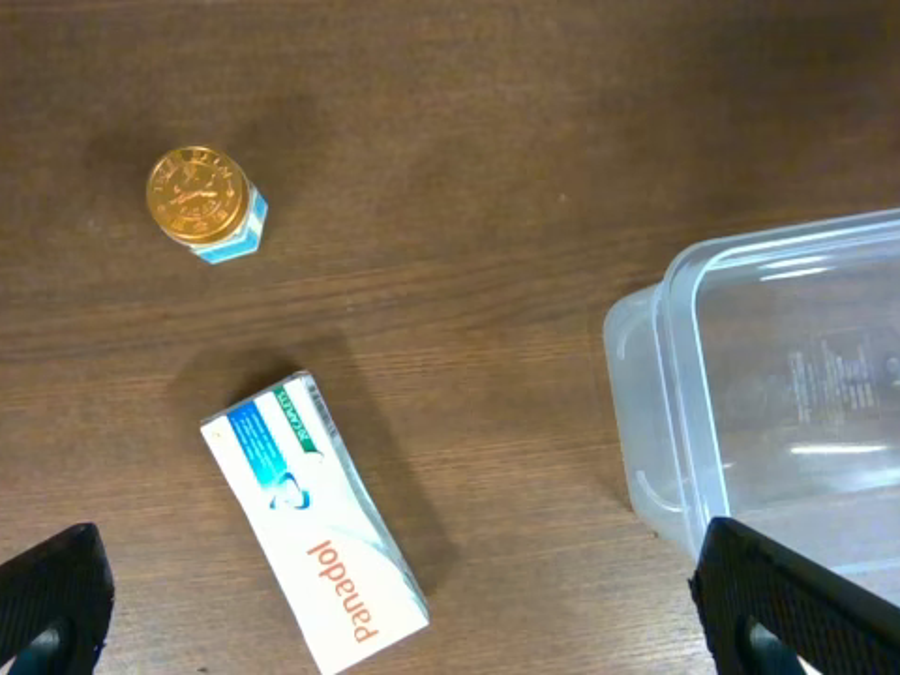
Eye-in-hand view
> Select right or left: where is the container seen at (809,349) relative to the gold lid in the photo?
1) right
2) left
1)
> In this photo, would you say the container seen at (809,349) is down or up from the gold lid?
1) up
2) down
2)
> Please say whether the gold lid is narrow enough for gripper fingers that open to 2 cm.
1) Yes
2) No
2)
